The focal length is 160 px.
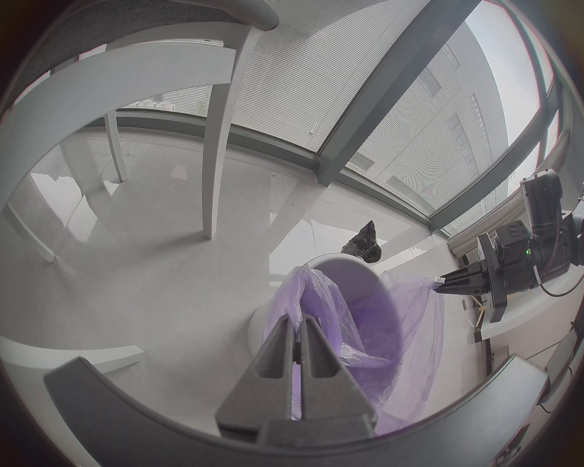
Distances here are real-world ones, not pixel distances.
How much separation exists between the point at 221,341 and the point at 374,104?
83.6 centimetres

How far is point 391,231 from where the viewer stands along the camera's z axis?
2.863 feet

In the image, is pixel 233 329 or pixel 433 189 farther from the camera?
pixel 433 189

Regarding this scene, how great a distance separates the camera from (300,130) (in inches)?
26.14

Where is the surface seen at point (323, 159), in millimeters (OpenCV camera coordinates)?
(140, -352, 697)

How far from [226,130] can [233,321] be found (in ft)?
1.212

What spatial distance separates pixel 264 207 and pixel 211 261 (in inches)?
9.81

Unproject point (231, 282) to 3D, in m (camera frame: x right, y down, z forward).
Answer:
(-0.152, 0.119, 0.359)

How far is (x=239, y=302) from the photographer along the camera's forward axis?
342mm

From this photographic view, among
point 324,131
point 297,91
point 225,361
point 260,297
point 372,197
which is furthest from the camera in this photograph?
point 372,197

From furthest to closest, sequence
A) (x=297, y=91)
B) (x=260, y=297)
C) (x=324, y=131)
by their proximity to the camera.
(x=324, y=131)
(x=297, y=91)
(x=260, y=297)

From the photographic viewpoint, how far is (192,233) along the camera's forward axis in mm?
372

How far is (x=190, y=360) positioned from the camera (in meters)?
0.228

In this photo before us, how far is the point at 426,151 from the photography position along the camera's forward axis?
71.3 centimetres

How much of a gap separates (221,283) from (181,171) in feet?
1.340

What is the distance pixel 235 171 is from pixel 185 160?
7.77 inches

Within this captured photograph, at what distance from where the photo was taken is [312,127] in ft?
2.142

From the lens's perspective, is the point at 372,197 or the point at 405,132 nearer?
the point at 405,132

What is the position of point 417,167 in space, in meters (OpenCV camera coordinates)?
(0.820, -0.437, 0.824)

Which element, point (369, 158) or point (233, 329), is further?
point (369, 158)

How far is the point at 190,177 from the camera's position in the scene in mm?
451

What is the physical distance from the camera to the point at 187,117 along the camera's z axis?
509 mm

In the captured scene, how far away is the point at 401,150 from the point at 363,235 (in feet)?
2.281
